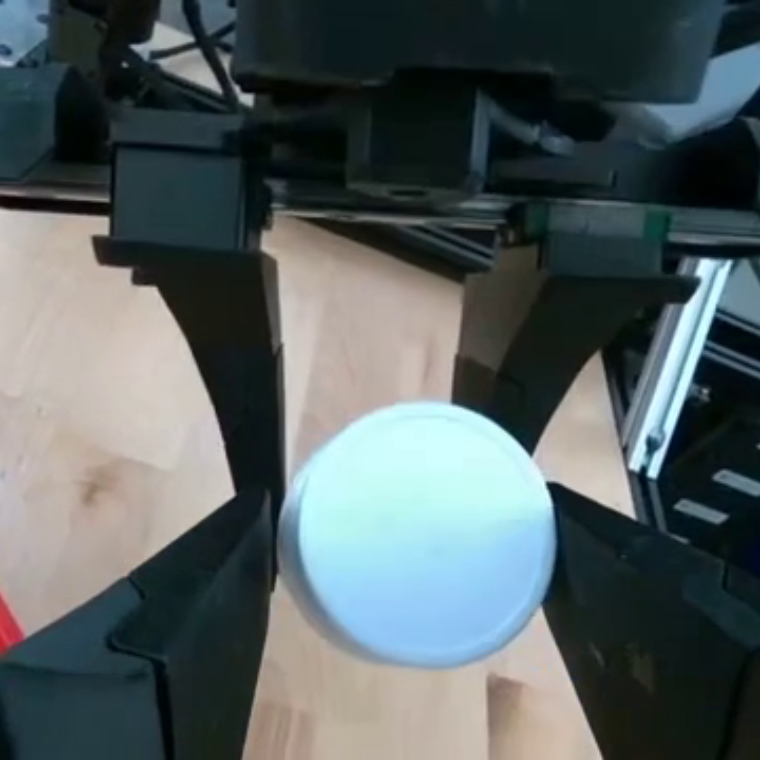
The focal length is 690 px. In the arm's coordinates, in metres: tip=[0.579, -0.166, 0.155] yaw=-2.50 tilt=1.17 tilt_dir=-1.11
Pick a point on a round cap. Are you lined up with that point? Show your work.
Round cap: pixel (419, 526)
Where the gripper would land if it went straight down: (396, 506)
Gap right in the picture: about -0.001 m
Gap up in the picture: about -0.010 m
Picture right, in the arm's axes = (cos(yaw), sin(yaw)) = (cos(-2.50), sin(-2.50)) = (-0.801, -0.598)
Picture up, in the arm's axes = (-sin(yaw), cos(yaw)) = (0.598, -0.801)
Move = gap right * picture right + gap up * picture up = -0.001 * (-0.801, -0.598) + (-0.010) * (0.598, -0.801) = (-0.005, 0.009) m
New position = tip + move = (0.579, -0.166) + (-0.005, 0.009) = (0.574, -0.157) m
Distance to move = sqrt((-0.005)^2 + 0.009^2) = 0.010 m
Lined up (within 0.02 m)? 0.010 < 0.02, so yes
